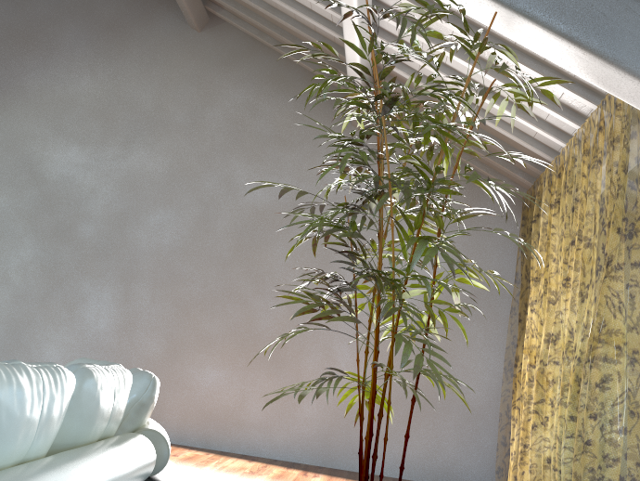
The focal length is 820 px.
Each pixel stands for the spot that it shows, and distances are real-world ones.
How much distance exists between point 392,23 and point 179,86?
3.20m

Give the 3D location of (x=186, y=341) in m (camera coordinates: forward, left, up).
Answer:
(7.87, 1.28, -0.96)

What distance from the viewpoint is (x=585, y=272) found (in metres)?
19.2

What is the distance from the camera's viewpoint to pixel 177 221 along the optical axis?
26.5 ft

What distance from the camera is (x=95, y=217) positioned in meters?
8.13

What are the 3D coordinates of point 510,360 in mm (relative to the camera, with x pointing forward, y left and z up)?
(17437, -3937, -2477)

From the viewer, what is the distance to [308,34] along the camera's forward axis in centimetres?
709

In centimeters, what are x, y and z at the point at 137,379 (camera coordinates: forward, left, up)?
(225, 50, -38)

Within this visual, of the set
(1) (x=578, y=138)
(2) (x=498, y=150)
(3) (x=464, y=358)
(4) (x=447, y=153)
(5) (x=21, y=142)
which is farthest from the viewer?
(1) (x=578, y=138)

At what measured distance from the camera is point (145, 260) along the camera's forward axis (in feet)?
26.3

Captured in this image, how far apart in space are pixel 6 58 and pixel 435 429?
18.8ft

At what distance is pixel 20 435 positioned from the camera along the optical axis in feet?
4.41

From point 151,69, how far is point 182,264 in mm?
2065

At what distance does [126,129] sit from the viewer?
8255 millimetres

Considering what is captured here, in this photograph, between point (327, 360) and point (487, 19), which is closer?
point (487, 19)

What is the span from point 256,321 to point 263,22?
9.25 feet

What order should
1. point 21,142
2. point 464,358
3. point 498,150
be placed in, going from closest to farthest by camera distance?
point 498,150
point 464,358
point 21,142

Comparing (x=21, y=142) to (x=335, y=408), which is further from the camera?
(x=21, y=142)

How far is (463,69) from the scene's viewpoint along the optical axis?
595 cm

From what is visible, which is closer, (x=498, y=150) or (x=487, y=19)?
(x=487, y=19)

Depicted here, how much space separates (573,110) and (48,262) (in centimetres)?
519

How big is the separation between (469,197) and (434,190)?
15.7 feet

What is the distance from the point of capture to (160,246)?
8.03m
